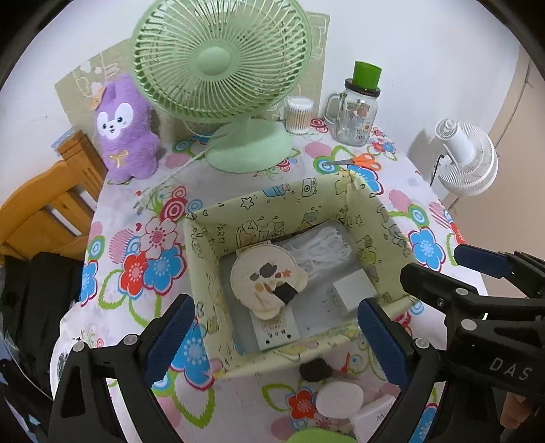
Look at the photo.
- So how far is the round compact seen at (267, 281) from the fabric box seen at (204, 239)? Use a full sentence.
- The actual distance between the round compact seen at (267, 281) and the fabric box seen at (204, 239) is close to 3.1 inches.
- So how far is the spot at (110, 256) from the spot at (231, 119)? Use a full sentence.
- The actual distance between the spot at (110, 256) and the spot at (231, 119) is close to 11.5 inches.
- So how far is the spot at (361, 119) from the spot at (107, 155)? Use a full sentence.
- The actual distance between the spot at (361, 119) and the spot at (107, 155) is close to 19.8 inches.
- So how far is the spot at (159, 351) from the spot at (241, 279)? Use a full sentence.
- The actual distance between the spot at (159, 351) and the spot at (241, 279) is close to 5.9 inches.
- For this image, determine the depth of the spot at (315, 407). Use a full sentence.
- The spot at (315, 407) appears at a camera distance of 7.0 inches.
